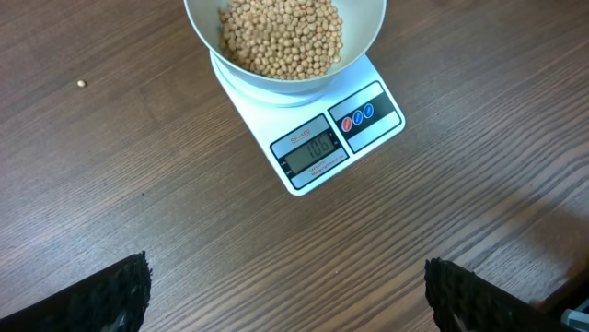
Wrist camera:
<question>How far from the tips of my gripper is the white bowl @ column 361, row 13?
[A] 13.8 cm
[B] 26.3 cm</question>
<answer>[B]</answer>
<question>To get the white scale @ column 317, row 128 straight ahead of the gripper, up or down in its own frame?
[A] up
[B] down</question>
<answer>[B]</answer>
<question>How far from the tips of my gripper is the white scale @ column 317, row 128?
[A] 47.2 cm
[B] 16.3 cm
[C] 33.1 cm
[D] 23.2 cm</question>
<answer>[D]</answer>
